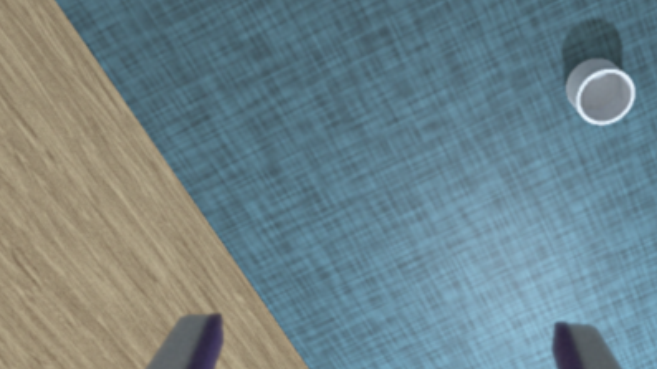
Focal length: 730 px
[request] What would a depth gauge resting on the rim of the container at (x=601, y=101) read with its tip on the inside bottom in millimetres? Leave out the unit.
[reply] 22
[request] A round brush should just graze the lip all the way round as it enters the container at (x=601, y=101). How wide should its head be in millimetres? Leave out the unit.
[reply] 36
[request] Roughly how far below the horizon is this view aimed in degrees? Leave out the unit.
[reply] 61
